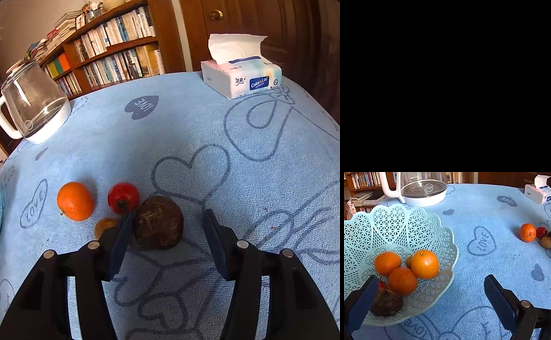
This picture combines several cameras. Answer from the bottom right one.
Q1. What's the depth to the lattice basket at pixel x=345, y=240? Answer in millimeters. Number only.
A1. 190

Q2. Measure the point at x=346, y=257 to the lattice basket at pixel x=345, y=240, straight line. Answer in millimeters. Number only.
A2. 31

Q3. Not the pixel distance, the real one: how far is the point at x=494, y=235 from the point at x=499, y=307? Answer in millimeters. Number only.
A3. 204

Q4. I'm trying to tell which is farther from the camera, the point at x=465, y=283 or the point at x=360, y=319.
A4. point at x=465, y=283

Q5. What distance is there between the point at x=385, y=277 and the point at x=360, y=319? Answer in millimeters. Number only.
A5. 125

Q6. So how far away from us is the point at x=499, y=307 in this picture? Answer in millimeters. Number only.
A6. 89

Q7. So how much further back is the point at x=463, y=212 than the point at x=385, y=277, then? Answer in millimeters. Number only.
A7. 134

